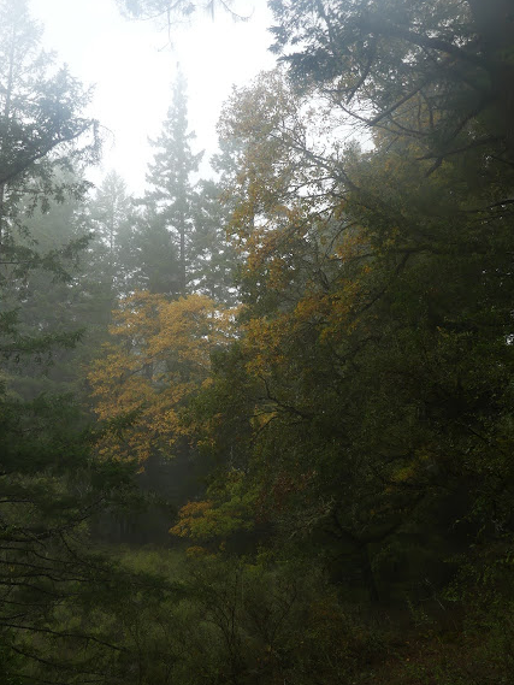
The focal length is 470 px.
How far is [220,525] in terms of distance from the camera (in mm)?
13279

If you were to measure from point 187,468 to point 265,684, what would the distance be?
15391mm

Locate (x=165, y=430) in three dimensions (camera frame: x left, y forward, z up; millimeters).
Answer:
(3253, 16718, -3122)

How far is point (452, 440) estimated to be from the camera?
17.6 feet

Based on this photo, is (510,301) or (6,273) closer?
(510,301)

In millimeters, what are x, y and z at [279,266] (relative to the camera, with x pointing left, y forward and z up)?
(-442, 9211, 1476)

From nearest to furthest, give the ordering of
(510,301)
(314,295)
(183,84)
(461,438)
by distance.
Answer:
(461,438) < (510,301) < (314,295) < (183,84)

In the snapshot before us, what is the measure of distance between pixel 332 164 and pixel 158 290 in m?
16.7

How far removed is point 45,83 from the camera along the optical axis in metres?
9.09

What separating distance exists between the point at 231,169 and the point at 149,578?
24.6m

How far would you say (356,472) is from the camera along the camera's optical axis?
732 centimetres

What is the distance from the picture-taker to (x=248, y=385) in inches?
372

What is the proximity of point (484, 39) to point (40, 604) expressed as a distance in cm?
982

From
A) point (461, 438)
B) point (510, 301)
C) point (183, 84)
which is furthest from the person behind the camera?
point (183, 84)

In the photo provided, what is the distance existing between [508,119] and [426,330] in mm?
2686

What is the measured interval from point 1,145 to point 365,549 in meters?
10.2

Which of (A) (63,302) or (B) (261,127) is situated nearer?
(B) (261,127)

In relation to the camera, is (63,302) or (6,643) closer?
(6,643)

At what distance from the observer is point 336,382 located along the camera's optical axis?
899 cm

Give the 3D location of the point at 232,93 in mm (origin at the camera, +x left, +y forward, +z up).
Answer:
(542, 10547, 5576)

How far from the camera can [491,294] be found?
7251 millimetres

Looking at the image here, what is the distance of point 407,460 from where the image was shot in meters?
6.59

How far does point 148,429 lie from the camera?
18.5 meters
